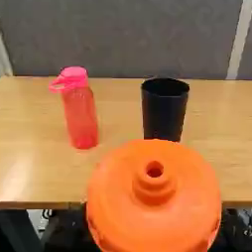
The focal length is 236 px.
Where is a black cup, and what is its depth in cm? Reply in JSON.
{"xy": [165, 113], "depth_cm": 42.2}
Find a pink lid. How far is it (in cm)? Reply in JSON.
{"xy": [72, 76], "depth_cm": 46.0}
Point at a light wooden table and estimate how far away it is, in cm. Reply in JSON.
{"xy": [15, 144], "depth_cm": 56.4}
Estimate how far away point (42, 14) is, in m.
0.791
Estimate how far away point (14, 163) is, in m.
0.514
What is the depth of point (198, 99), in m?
0.784
